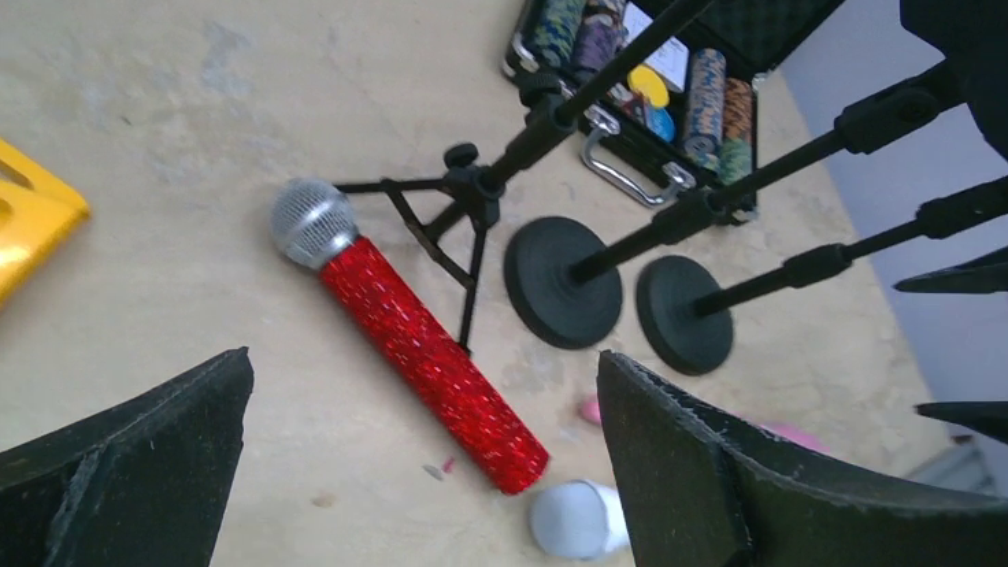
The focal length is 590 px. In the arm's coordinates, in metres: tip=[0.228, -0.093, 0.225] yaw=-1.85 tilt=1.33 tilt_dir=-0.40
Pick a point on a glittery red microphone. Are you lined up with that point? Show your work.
Glittery red microphone: at (319, 240)
Spot straight below the gripper: (270, 469)
Error right in the image ≈ 0.003 m
Error up in the image ≈ 0.120 m
Image right, in the arm's axes = (cos(yaw), sin(yaw)) = (cos(-1.85), sin(-1.85)) = (-0.276, -0.961)
Image up, in the arm's axes = (-sin(yaw), cos(yaw)) = (0.961, -0.276)
Move = error right × image right + error up × image up = 0.003 × (-0.276, -0.961) + 0.120 × (0.961, -0.276) = (0.114, -0.036) m
Target = tip + move = (0.228, -0.093) + (0.114, -0.036) = (0.342, -0.129) m
Distance to move = √(0.114² + (-0.036)²) = 0.120 m
Lined up (within 0.02 m)? 0.120 ≥ 0.02, so no
